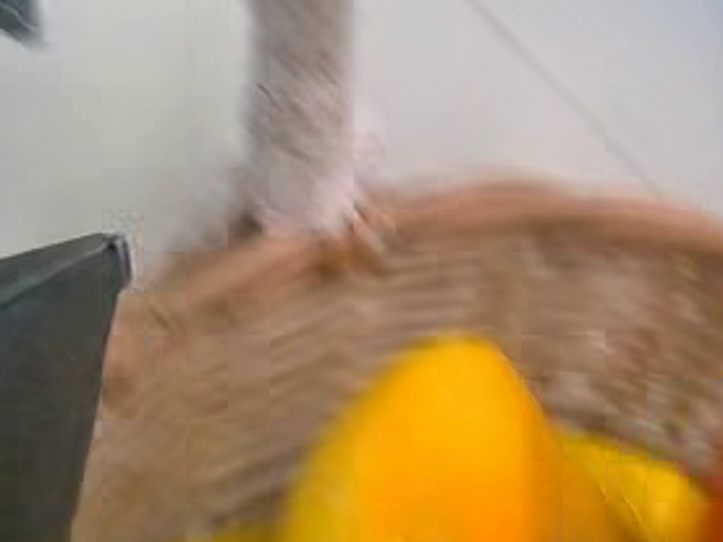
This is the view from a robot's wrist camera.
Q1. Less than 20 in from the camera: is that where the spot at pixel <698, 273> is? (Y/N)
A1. Y

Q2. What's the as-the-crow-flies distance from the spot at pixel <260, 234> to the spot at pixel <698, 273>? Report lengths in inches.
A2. 3.7 in

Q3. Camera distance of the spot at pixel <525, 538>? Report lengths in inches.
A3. 6.6 in

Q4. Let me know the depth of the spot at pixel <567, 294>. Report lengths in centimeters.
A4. 22.8 cm

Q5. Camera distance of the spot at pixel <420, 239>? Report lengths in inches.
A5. 8.1 in

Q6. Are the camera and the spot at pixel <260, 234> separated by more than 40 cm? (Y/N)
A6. N

